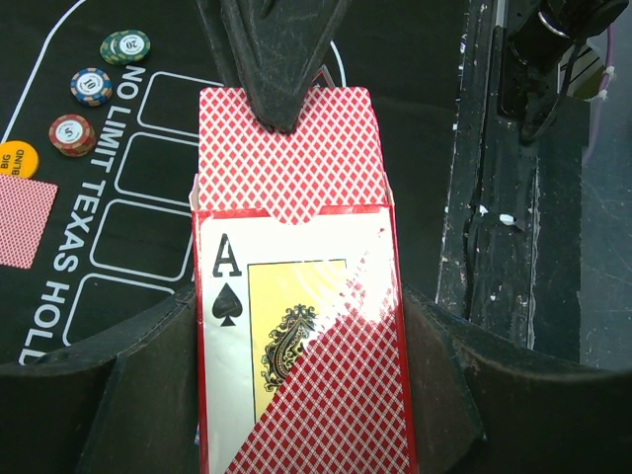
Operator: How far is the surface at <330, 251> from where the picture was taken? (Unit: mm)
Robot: 122 millimeters
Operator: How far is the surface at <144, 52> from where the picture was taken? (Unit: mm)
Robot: 428 millimeters
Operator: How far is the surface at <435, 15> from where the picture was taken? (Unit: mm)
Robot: 492 millimeters
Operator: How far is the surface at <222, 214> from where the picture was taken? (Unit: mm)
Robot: 122 millimeters
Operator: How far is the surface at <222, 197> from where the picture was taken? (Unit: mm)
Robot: 124 millimeters
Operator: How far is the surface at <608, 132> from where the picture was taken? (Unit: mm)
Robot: 470 millimeters
